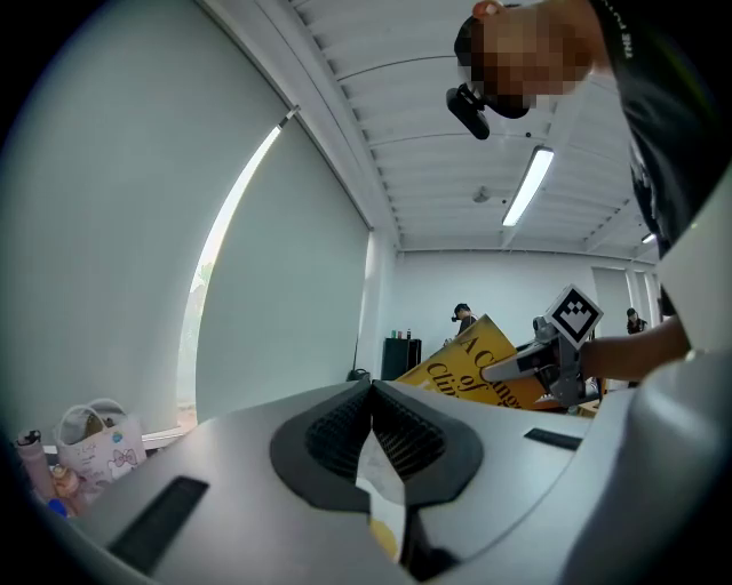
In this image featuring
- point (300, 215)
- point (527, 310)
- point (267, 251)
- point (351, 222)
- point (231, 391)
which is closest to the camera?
point (231, 391)

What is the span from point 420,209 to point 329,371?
2440 mm

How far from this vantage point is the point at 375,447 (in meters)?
1.307

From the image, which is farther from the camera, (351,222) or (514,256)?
(514,256)

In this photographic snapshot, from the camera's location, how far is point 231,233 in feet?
2.229

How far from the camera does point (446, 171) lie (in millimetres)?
1646

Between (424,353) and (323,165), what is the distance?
115.43 inches

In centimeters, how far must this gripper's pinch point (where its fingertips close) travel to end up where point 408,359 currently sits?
235.5

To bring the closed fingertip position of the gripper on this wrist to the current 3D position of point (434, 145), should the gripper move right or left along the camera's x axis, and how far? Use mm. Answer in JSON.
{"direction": "right", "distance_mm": 653}

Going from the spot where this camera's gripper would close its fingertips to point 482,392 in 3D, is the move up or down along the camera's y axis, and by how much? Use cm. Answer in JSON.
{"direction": "down", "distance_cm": 9.9}

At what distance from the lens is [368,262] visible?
2330 mm

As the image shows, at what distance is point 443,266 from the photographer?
2997 millimetres

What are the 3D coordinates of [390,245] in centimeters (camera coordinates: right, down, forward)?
(35.6, -82.8, 275.3)

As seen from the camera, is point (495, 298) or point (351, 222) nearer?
point (351, 222)

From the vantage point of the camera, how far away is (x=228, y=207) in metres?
0.655

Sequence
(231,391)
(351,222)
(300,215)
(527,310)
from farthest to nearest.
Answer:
(527,310) > (351,222) > (300,215) > (231,391)

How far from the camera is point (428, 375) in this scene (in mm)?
260

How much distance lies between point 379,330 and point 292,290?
1.372 metres

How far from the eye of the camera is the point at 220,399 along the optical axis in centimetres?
58.4

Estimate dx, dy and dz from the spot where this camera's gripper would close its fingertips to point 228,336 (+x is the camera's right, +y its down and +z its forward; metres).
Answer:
(-0.674, 0.142, 0.566)

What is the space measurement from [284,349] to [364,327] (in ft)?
4.013

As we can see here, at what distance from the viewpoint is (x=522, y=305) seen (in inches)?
95.36

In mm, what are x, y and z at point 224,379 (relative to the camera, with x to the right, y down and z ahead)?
(-680, 400, 627)

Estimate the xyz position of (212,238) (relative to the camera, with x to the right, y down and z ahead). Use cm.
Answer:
(-72.0, -26.4, 61.2)

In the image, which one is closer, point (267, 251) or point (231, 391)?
point (231, 391)

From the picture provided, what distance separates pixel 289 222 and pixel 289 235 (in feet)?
0.309

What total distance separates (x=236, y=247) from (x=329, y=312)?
3.148ft
